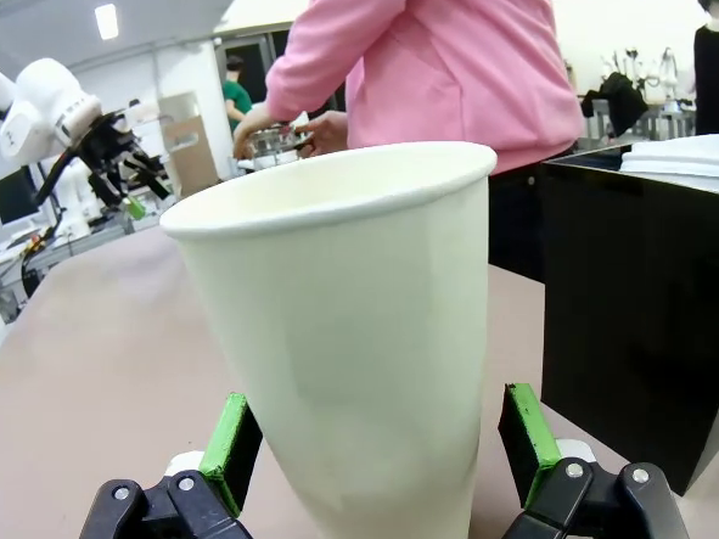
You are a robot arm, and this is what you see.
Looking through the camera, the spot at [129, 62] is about 5.078 metres away.
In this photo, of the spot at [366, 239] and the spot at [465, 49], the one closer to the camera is the spot at [366, 239].
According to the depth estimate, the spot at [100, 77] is 4.941 metres from the camera.
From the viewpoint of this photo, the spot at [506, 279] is 0.405 metres away.
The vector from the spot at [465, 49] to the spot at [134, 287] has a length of 0.567 metres.
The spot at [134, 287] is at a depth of 0.602 metres.
